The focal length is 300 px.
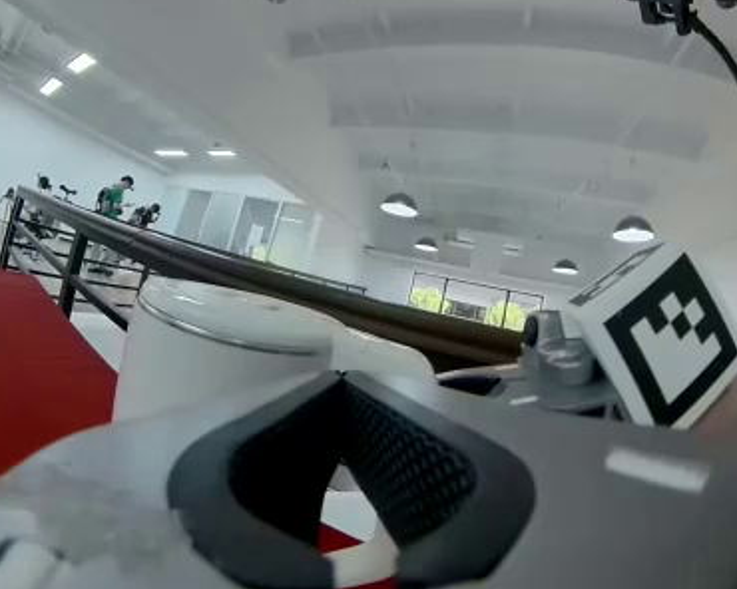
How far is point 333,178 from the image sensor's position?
15.108 feet

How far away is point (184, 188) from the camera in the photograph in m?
4.594

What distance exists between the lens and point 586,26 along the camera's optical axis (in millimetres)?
1700

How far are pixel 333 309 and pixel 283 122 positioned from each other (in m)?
3.582

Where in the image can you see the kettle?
[218, 351]

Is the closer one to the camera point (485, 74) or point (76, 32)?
point (76, 32)

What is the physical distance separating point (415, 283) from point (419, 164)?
2399mm

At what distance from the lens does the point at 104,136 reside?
3.688m

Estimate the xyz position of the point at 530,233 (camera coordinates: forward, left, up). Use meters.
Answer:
(5.411, -3.125, 1.040)

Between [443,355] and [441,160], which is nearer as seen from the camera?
[443,355]

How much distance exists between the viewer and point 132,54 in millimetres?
1353

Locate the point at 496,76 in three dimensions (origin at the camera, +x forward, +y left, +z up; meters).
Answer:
(2.612, -1.486, 2.269)

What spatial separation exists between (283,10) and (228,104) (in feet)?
3.814

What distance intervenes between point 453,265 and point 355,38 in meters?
4.362

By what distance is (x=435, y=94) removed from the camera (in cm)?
316.8

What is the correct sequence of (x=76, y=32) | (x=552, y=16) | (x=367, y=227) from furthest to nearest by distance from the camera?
(x=367, y=227) > (x=552, y=16) > (x=76, y=32)

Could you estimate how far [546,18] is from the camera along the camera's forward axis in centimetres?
175.6

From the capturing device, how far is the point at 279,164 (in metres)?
3.364
